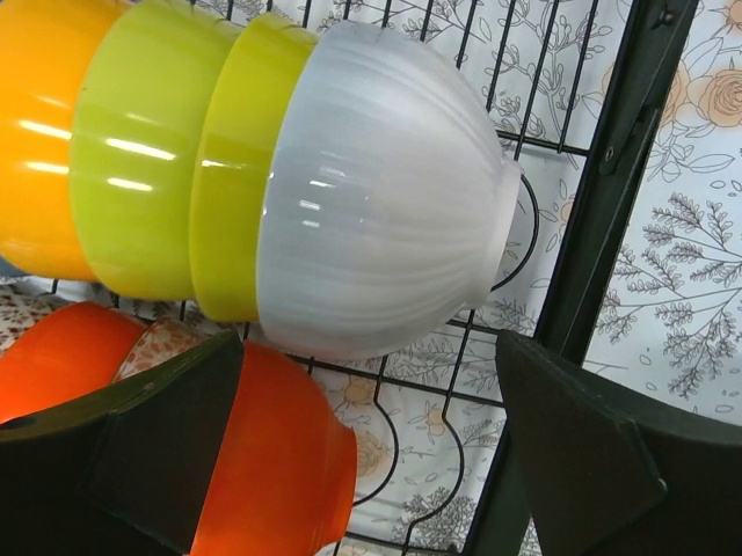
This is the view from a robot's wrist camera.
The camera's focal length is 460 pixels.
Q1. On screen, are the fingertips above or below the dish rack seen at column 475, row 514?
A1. above

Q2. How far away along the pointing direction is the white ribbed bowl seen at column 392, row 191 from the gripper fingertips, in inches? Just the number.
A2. 0.4

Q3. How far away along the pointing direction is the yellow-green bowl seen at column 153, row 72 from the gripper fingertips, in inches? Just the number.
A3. 1.8

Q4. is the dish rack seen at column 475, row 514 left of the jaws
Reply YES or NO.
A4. NO

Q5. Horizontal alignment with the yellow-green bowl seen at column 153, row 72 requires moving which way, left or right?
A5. left

